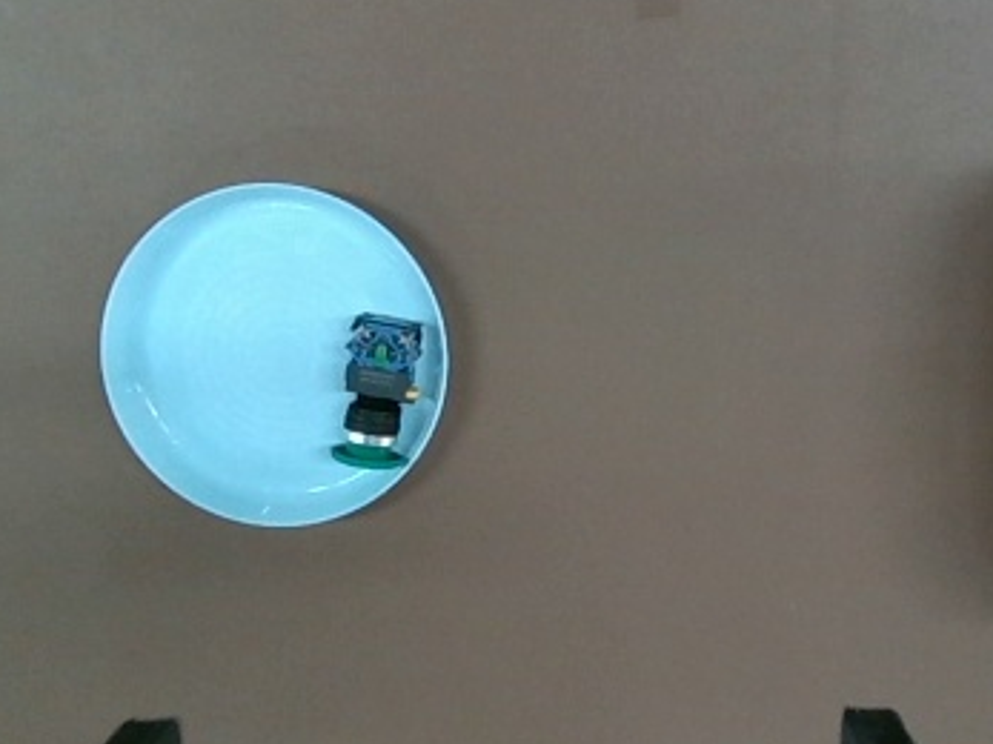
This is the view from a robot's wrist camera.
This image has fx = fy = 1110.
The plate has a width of 18.4 centimeters.
